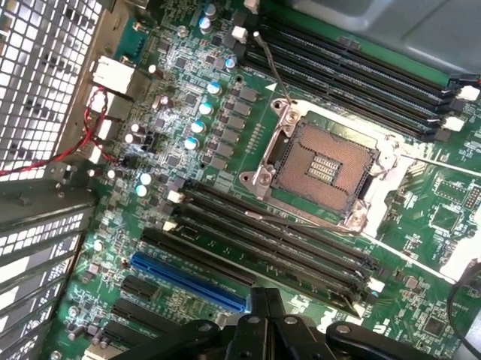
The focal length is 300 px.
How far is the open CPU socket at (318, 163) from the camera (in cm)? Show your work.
True size: about 8.7 cm
Endpoints: (269, 143), (388, 193)
Size in the image = sqrt((388 - 269)^2 + (193 - 143)^2) = 129 px
Distance from the camera = focal length * true size / size in the image = 300 * 8.7 / 129 = 20.2 cm
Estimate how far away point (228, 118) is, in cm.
21.1
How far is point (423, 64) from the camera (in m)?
0.197
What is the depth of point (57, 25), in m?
0.149
